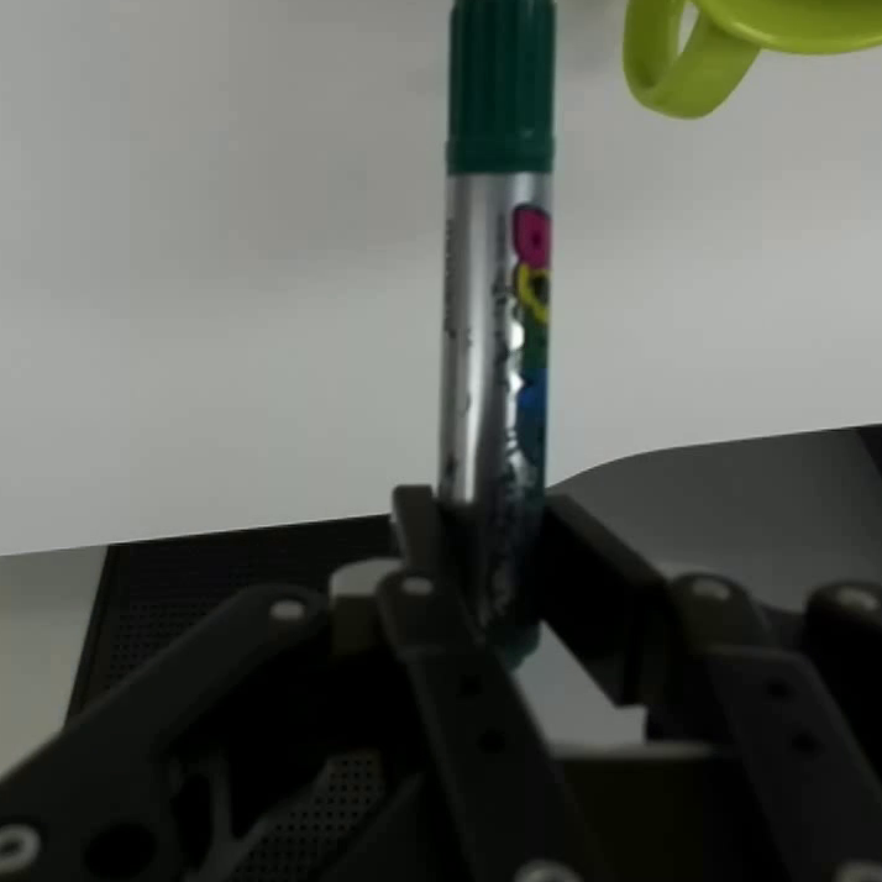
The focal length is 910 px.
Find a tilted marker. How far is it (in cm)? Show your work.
Position in the image: (495, 313)
Opposite edges: (443, 310), (549, 313)
Apparent span = sqrt((549 - 443)^2 + (313 - 310)^2) = 106 px
Actual span ≈ 1.8 cm
Depth = focal length * actual span / apparent span = 910 * 1.8 / 106 = 15.5 cm
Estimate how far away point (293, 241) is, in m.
0.371
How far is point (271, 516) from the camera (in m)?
0.524
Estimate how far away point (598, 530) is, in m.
0.145
